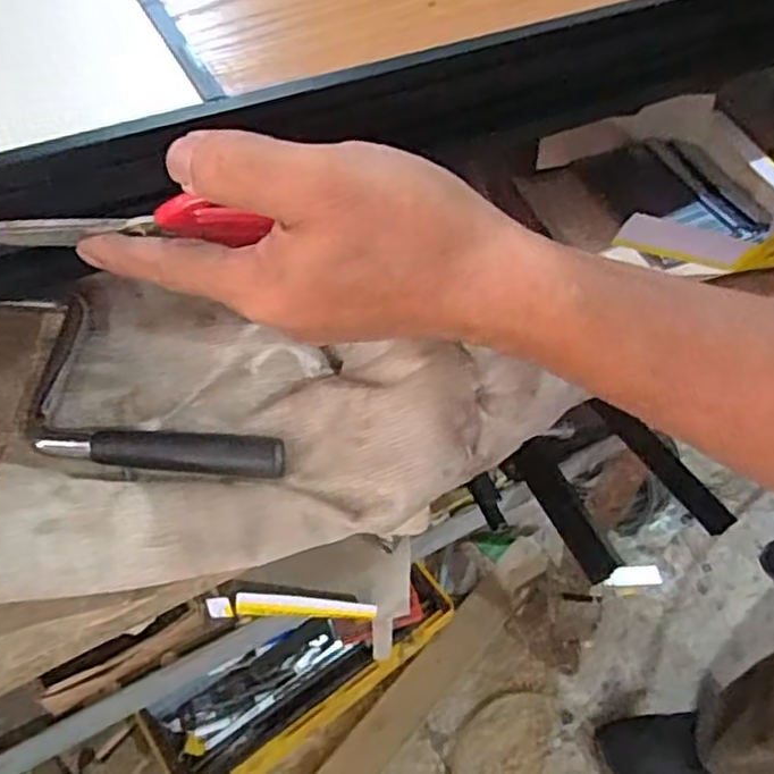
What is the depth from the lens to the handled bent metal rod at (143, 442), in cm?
36.0
